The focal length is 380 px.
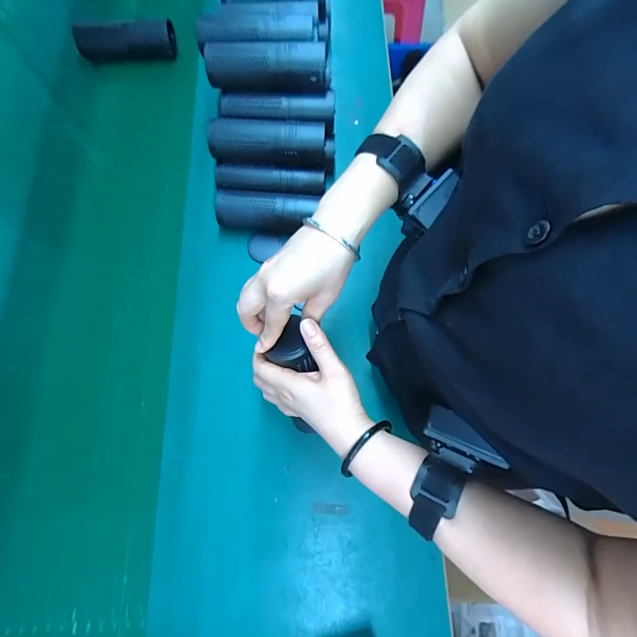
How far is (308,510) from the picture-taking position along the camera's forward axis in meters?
0.485

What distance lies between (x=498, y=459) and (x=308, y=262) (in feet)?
0.726

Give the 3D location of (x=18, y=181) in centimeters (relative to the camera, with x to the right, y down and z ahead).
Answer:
(-104.3, -48.0, 136.7)

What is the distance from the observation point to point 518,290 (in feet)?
0.582

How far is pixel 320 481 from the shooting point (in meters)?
0.491

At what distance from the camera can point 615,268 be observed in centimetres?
14.4

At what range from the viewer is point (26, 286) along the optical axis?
1536 millimetres

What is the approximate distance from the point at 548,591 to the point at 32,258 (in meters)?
1.853

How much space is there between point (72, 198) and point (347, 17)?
1.180 m

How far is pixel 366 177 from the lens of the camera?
326 mm

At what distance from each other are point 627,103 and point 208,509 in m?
0.536

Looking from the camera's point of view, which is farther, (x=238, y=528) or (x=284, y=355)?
(x=238, y=528)

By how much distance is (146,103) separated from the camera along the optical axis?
1220mm

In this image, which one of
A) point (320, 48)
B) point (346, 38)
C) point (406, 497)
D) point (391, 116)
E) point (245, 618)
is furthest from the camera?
point (346, 38)

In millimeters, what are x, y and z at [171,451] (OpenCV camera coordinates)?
(-191, 174, 516)

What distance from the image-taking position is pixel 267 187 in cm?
57.5

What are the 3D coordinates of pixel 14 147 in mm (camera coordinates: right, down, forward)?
(-987, -560, 1274)

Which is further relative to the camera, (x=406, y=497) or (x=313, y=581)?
(x=313, y=581)

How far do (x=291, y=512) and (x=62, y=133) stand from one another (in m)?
1.404

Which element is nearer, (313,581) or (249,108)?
(313,581)

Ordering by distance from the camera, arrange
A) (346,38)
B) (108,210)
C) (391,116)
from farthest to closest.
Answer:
(108,210)
(346,38)
(391,116)

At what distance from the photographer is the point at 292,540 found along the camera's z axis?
476mm

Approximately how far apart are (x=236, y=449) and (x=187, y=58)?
1.113m
